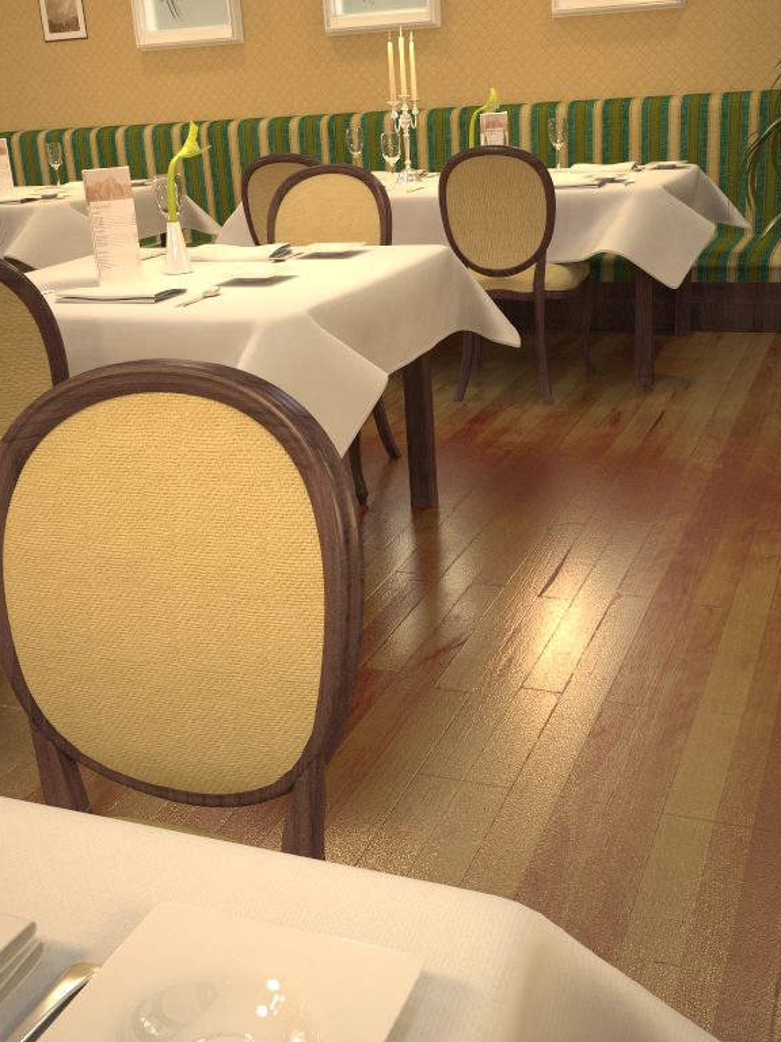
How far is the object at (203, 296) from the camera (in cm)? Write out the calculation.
Endpoints: (175, 307), (220, 290)
Physical size: about 10.7 cm
Size in pixels = sqrt((220 - 175)^2 + (307 - 290)^2) = 48 px
Focal length: about 1200 px
Depth = focal length * physical size / size in pixels = 1200 * 10.7 / 48 = 267.5 cm
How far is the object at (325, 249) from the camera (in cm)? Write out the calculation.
Endpoints: (295, 250), (366, 248)
Physical size: about 19.3 cm
Size in pixels = sqrt((366 - 295)^2 + (250 - 248)^2) = 71 px
Depth = focal length * physical size / size in pixels = 1200 * 19.3 / 71 = 326.2 cm
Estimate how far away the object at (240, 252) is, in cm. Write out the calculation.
Endpoints: (189, 252), (291, 250)
Physical size: about 28.3 cm
Size in pixels = sqrt((291 - 189)^2 + (252 - 250)^2) = 102 px
Depth = focal length * physical size / size in pixels = 1200 * 28.3 / 102 = 332.9 cm
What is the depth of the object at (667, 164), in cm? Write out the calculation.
Endpoints: (644, 165), (689, 164)
Physical size: about 19.6 cm
Size in pixels = sqrt((689 - 644)^2 + (165 - 164)^2) = 45 px
Depth = focal length * physical size / size in pixels = 1200 * 19.6 / 45 = 522.7 cm
